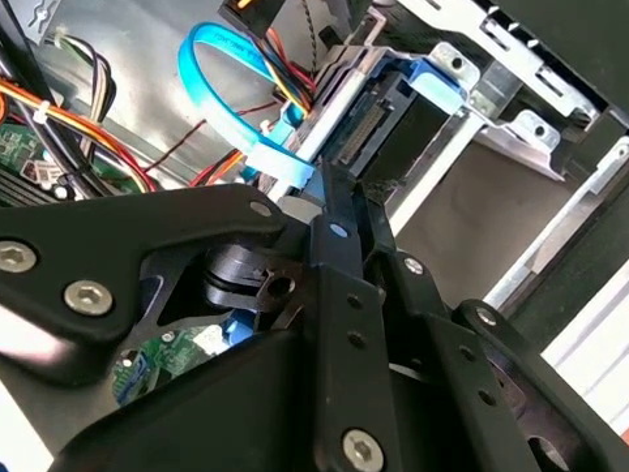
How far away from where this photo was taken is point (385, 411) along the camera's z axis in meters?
0.073

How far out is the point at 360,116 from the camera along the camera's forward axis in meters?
0.169

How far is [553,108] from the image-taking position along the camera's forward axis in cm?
15.9

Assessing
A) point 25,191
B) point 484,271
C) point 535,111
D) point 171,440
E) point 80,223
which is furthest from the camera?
point 25,191

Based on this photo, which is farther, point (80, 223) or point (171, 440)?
point (80, 223)

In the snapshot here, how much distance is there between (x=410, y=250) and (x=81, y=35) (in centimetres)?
22.5

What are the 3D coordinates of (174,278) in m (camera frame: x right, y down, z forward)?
(-0.026, 0.008, 0.096)

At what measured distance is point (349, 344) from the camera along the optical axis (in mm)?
82

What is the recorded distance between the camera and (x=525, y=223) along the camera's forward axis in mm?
201

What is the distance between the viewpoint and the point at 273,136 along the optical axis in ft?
0.770

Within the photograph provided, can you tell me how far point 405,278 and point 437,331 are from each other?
2.2 centimetres

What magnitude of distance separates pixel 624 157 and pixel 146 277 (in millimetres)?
149

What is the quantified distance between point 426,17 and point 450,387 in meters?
0.103

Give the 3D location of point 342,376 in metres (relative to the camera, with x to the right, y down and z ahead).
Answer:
(0.004, 0.020, 0.075)

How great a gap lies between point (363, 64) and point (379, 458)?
0.140 m

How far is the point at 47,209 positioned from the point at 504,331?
0.314ft

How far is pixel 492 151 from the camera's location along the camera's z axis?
0.266 metres

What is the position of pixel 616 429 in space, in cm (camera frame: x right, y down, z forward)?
(24.6, 15.8, 42.1)

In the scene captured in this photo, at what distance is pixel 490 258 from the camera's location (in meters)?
0.220

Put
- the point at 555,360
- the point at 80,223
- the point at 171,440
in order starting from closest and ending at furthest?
the point at 171,440, the point at 80,223, the point at 555,360

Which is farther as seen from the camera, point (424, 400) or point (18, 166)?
point (18, 166)

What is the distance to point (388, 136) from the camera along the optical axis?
169 mm
